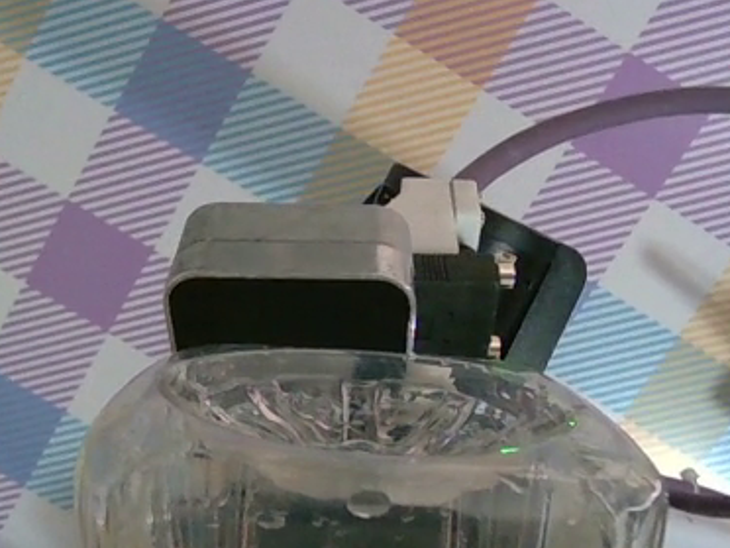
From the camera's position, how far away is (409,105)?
66.5 cm

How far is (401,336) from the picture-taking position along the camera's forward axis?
0.140 metres

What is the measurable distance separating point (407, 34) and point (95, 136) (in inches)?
11.09

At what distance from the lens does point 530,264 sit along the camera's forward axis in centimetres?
23.2

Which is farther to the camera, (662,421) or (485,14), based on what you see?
(662,421)

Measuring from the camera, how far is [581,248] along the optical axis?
0.682m

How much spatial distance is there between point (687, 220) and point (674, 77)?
0.121 m

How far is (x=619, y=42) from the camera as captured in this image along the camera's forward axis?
0.658 m

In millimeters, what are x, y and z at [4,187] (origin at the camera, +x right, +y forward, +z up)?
(-319, 677, 76)

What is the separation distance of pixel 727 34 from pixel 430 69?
0.807ft

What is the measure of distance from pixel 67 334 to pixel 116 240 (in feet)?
0.326

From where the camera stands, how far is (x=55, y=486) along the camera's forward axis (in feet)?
2.321

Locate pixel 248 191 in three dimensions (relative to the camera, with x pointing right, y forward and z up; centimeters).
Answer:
(-10.2, 67.5, 7.1)

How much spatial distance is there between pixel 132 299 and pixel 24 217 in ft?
0.393

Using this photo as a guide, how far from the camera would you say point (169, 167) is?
0.673 meters

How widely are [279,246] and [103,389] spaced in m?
0.616

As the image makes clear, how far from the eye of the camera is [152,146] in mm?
671

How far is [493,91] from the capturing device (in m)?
0.663

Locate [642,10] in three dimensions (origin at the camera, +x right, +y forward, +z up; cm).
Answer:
(22.9, 65.5, 21.6)
